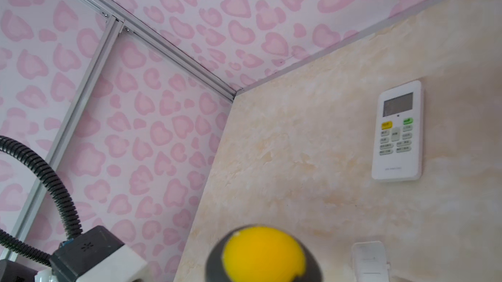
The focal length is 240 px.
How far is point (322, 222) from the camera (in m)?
0.387
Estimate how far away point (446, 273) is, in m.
0.250
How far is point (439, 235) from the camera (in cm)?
26.4
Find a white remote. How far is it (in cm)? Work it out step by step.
Position in the image: (396, 162)
Opposite edges: (396, 180), (399, 86)
Apparent size = √((399 - 396)² + (180 - 86)²) = 94 px
Actual size ≈ 13.2 cm
Distance = focal length · actual size / apparent size = 240 · 13.2 / 94 = 33.7 cm
